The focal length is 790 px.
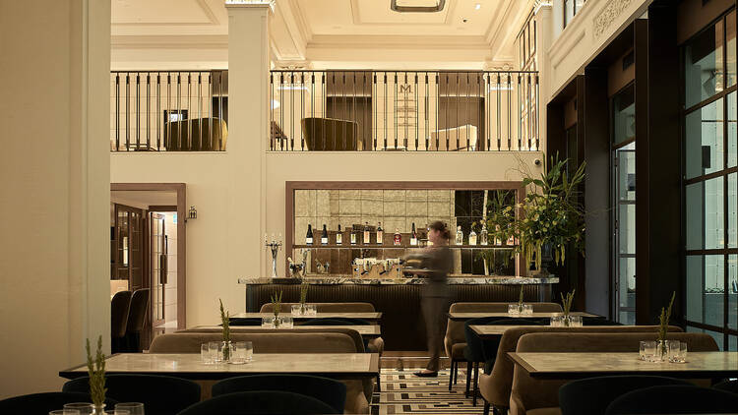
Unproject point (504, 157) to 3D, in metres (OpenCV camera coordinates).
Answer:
(1.83, -0.67, 10.68)

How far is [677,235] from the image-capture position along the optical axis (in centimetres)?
611

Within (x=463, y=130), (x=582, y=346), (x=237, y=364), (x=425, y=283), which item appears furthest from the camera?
(x=463, y=130)

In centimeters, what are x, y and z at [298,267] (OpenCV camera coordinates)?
(-77, 66, 866)

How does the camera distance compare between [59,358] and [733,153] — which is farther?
[733,153]

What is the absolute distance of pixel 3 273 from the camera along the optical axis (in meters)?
4.19

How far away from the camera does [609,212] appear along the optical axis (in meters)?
8.38

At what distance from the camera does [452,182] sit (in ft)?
35.1

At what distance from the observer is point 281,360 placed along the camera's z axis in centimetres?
380

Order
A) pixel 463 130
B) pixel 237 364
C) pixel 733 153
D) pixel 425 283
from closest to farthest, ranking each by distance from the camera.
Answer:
pixel 237 364 → pixel 733 153 → pixel 425 283 → pixel 463 130

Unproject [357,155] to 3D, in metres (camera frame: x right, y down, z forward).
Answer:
(-0.15, -0.70, 10.73)

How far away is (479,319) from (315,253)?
5.23m

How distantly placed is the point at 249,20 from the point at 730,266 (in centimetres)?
733

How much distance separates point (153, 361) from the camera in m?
3.83

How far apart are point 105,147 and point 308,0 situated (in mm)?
8380

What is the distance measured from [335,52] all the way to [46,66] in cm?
1040

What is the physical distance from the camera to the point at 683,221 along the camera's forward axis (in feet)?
20.0

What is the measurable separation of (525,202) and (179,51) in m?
7.42

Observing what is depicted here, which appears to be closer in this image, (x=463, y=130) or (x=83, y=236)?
(x=83, y=236)

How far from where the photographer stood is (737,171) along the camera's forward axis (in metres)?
5.15

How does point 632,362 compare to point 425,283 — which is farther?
point 425,283

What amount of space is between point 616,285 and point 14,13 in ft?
20.4

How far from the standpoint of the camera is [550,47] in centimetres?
1029
